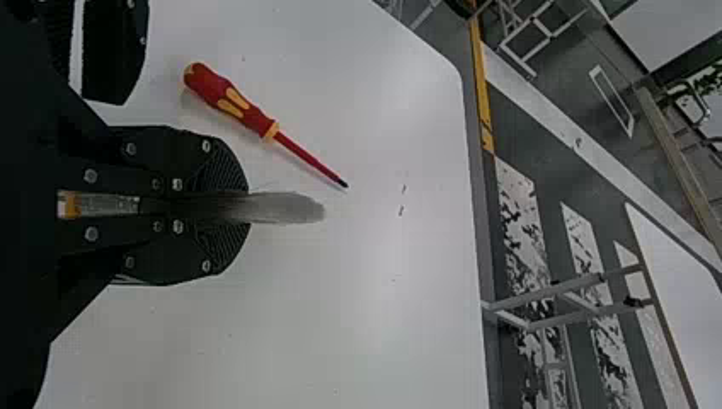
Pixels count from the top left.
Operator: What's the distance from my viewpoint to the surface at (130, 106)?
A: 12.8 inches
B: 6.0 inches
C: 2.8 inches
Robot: A: 12.8 inches
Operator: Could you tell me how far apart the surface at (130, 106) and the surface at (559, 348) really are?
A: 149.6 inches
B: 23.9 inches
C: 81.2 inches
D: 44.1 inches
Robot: C: 81.2 inches
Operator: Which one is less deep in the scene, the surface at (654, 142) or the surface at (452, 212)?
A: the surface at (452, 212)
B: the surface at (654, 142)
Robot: A: the surface at (452, 212)
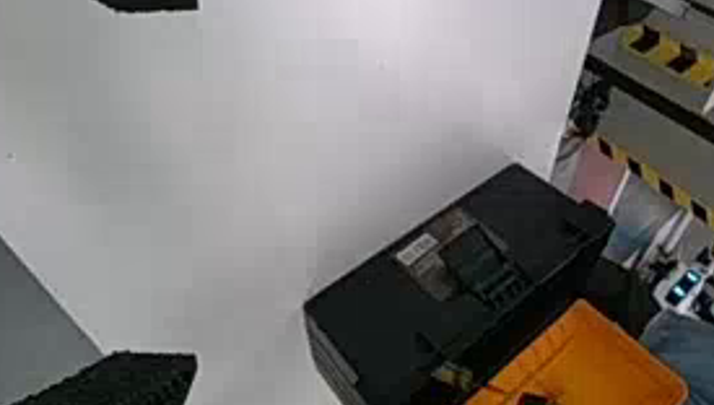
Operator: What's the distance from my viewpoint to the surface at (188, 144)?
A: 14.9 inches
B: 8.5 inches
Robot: A: 14.9 inches
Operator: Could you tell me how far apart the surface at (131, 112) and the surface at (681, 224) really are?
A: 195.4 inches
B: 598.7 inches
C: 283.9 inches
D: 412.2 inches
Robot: C: 283.9 inches
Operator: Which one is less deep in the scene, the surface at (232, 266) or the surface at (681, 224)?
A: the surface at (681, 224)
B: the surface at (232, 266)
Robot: B: the surface at (232, 266)
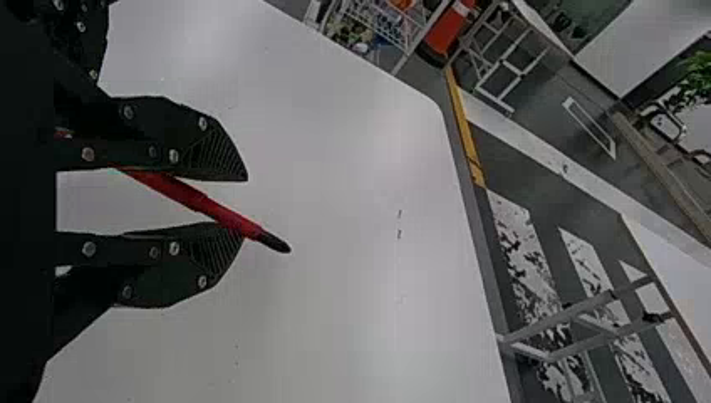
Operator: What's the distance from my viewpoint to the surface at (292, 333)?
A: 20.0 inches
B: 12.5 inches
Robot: B: 12.5 inches
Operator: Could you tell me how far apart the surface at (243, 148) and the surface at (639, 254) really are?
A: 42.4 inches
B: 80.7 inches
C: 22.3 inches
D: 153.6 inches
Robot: A: 42.4 inches
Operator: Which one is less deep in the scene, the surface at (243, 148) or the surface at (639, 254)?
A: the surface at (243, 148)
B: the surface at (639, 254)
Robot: A: the surface at (243, 148)
